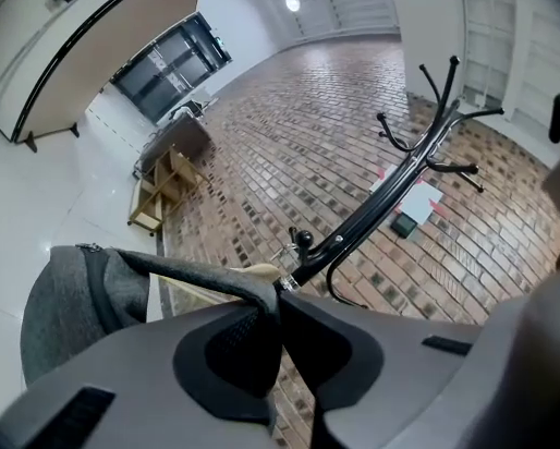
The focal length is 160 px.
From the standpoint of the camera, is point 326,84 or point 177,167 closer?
point 177,167

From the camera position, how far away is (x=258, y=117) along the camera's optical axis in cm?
154.5

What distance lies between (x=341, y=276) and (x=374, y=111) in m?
1.098

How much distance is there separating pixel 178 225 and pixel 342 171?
1278 millimetres

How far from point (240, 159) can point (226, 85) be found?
4.058 m

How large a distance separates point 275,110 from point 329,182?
119.3 cm

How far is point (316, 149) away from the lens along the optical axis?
0.969 metres

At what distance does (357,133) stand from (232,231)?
0.976 meters

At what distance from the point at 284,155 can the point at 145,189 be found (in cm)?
141.3

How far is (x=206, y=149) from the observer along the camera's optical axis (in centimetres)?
171.4

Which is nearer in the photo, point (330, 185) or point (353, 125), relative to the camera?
point (330, 185)

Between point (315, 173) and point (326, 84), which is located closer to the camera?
point (315, 173)

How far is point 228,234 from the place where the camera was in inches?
37.49

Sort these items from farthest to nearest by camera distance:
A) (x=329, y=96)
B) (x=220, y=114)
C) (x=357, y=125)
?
(x=220, y=114)
(x=329, y=96)
(x=357, y=125)

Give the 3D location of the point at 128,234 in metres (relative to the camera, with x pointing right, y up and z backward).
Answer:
(-1.203, -0.099, -1.015)

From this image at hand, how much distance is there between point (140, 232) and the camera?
115.3 cm

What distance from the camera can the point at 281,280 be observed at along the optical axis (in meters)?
0.277

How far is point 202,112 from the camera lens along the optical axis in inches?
105.00

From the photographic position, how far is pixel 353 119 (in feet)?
3.138

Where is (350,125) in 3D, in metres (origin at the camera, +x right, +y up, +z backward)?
(0.473, 0.647, -0.944)

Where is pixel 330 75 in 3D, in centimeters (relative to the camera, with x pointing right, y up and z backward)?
(59.9, 167.1, -142.1)

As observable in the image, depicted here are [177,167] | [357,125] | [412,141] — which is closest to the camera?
[412,141]

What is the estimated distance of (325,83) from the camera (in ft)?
4.489
